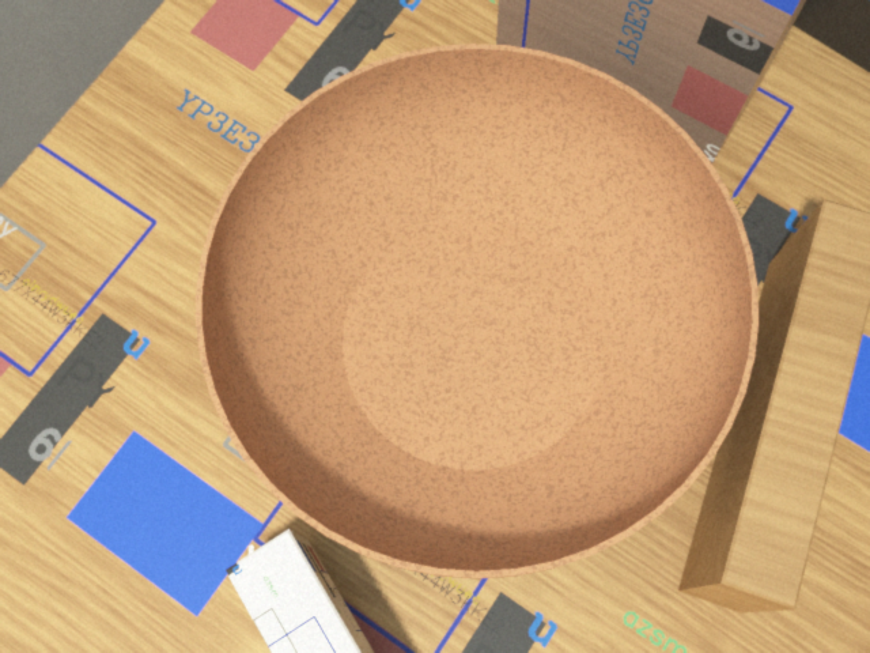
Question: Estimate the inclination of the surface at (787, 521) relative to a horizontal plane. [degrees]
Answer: ~0 degrees.

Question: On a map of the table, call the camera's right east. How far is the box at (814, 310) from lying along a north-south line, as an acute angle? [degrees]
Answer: ~25 degrees.

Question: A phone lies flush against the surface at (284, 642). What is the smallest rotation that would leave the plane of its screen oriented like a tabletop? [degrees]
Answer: ~0 degrees.

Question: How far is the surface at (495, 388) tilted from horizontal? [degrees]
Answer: ~0 degrees.

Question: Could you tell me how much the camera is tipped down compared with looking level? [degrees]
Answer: ~73 degrees.

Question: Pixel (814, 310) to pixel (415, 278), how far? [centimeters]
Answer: ~14 cm.

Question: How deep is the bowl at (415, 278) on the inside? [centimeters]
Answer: ~5 cm.

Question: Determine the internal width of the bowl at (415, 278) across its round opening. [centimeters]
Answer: ~17 cm.

